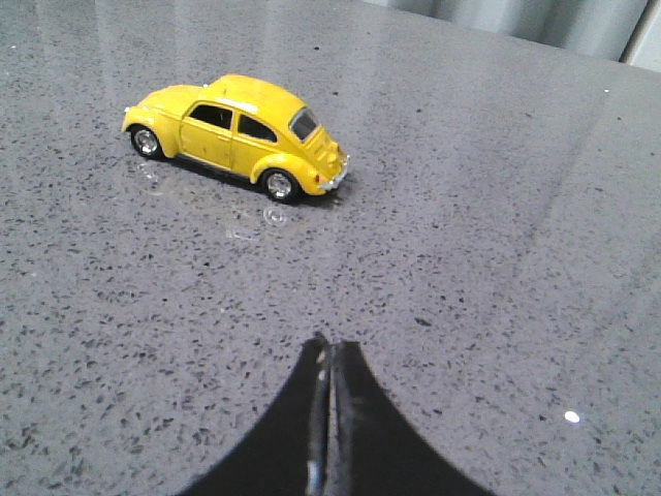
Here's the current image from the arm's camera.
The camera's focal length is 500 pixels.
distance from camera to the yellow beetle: 0.225 m.
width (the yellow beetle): 0.045 m.
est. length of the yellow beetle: 0.102 m.
